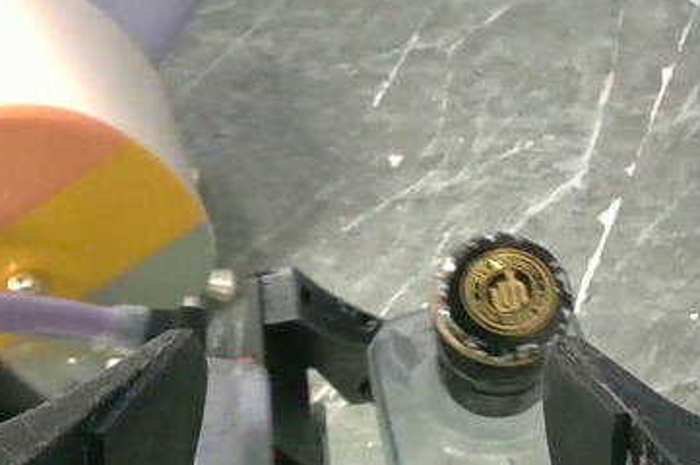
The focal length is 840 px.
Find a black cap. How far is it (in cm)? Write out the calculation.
Pixel: (503, 305)
Endpoints: (435, 324), (569, 324)
Span in the image = 569 - 435 = 134 px
True span ≈ 2.9 cm
Depth = focal length × true span / span in the image = 840 × 2.9 / 134 = 18.2 cm
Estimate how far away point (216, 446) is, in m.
0.206
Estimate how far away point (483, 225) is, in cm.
58.2
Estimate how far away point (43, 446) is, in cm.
9.2
